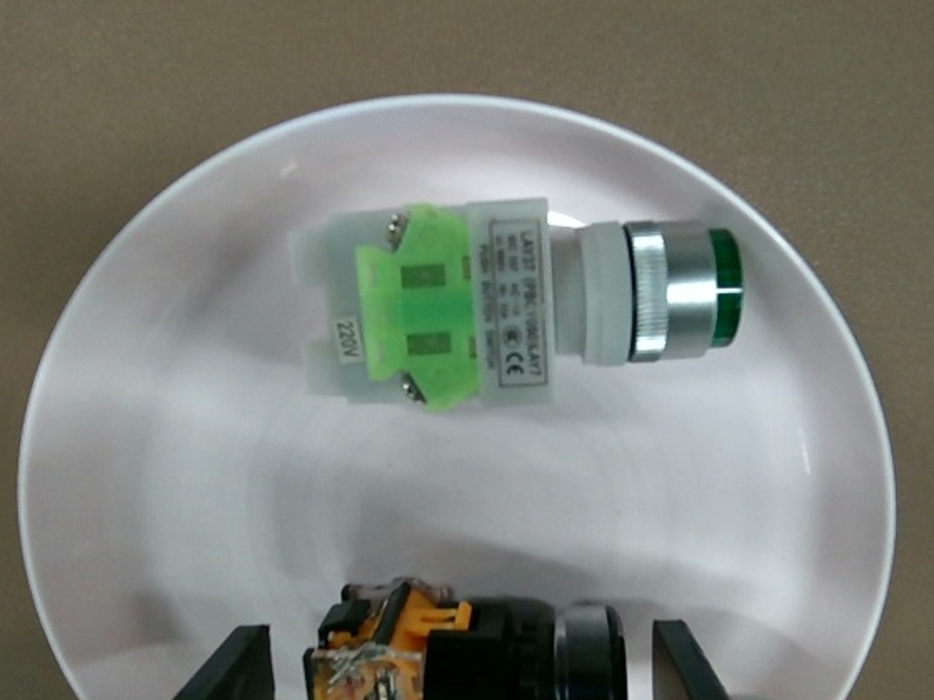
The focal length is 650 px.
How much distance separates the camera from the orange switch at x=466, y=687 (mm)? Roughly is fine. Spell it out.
one hundred thirty-two millimetres

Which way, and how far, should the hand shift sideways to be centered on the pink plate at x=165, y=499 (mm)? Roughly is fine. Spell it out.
seventy millimetres left

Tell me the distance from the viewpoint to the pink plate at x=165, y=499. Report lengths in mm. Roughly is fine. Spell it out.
one hundred fifty-three millimetres

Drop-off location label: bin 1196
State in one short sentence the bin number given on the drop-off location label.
The drop-off location is bin 1196.

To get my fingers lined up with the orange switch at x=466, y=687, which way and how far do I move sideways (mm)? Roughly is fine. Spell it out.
three millimetres right

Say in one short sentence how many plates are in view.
There is one plate in view.

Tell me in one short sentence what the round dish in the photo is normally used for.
It is normally used for holding or serving food.

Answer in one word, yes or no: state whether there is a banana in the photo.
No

